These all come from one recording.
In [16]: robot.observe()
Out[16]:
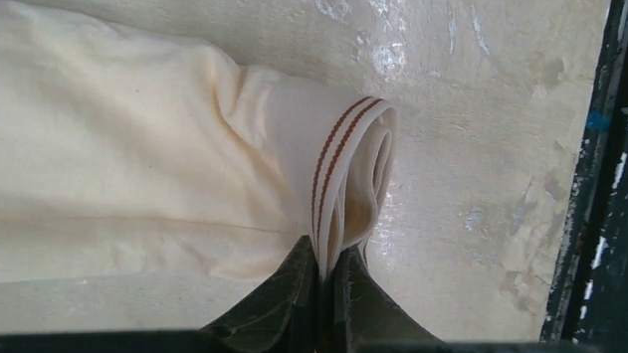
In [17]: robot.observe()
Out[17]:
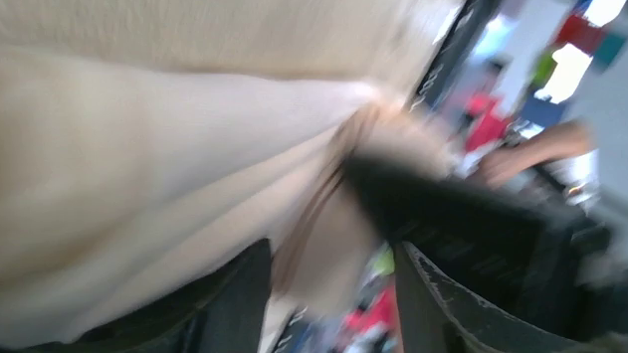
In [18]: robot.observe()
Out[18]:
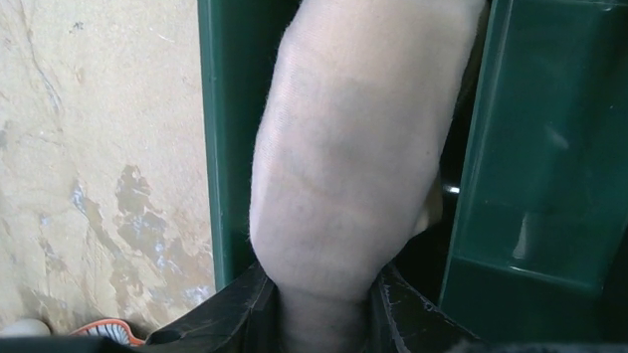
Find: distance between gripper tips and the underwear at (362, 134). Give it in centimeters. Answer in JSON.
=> {"answer_cm": 6.3}
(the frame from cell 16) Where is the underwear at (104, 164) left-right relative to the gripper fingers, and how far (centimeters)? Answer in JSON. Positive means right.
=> {"right_cm": -8.2}
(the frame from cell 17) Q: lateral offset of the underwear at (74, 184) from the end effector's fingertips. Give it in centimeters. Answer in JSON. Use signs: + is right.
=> {"right_cm": -3.5}
